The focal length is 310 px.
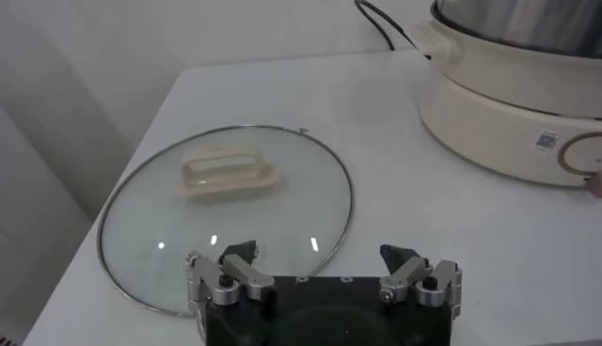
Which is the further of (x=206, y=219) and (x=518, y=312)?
(x=206, y=219)

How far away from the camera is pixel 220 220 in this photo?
1.082 ft

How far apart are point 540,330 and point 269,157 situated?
0.315m

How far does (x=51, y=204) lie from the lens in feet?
2.088

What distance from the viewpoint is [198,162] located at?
0.319m

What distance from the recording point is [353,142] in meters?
0.431

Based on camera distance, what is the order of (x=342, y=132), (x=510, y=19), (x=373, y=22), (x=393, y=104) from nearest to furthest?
1. (x=510, y=19)
2. (x=342, y=132)
3. (x=393, y=104)
4. (x=373, y=22)

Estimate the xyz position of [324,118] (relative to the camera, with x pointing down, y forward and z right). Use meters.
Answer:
(-0.086, 0.478, 0.033)

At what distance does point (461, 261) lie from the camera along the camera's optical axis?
0.287m

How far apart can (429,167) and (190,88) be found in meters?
0.442

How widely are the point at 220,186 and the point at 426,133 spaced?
29.2 cm

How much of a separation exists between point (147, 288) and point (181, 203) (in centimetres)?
10.2

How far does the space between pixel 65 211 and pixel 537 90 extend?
2.798 ft

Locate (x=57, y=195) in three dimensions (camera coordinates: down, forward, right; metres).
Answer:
(0.044, 0.657, -0.525)

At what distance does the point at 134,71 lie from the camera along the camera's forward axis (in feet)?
2.093

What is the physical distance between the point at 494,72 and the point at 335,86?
0.291 metres

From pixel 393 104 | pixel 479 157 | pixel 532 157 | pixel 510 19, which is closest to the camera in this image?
pixel 510 19

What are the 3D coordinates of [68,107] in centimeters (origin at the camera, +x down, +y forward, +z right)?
(-14.5, 66.5, -51.0)

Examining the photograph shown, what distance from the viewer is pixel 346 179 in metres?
0.365

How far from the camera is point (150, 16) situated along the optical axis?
1.901ft

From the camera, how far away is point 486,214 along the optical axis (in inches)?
12.76

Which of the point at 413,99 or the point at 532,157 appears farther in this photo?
the point at 413,99

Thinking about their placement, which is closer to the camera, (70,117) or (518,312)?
(518,312)
